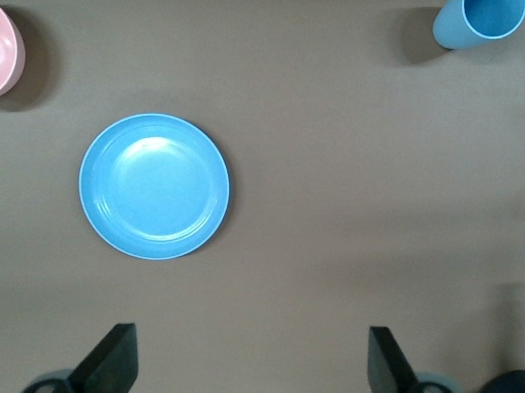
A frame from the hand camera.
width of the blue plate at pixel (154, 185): 19.9 centimeters
